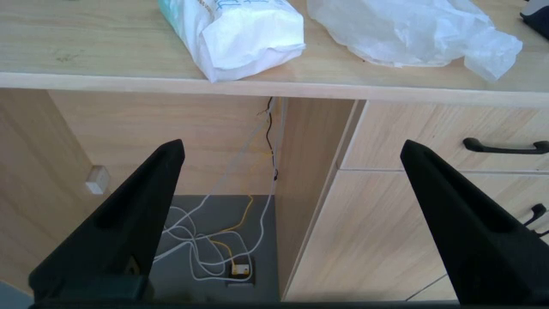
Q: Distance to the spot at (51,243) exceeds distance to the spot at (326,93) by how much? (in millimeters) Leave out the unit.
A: 604
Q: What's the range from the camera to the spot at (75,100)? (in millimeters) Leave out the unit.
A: 881
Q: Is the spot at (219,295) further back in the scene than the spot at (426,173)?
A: Yes.
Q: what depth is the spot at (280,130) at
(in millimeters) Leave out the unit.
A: 1008
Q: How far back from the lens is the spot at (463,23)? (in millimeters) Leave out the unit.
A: 268
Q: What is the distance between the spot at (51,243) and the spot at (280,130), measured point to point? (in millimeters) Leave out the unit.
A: 847
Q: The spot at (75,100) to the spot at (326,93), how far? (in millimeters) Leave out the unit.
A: 895
